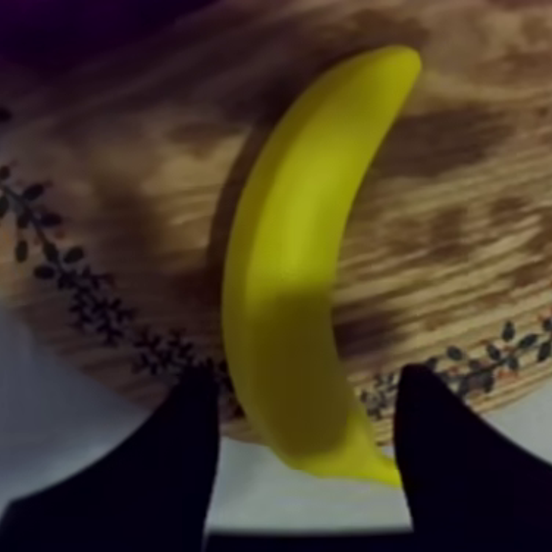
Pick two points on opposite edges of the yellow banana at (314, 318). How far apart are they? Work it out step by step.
Physical size: about 13.3 cm
Edge pixels: (307, 473), (326, 73)
Apparent size = sqrt((326 - 307)^2 + (473 - 73)^2) = 400 px
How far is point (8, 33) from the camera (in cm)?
15.0
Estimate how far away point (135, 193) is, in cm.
18.6
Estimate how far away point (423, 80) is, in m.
0.195
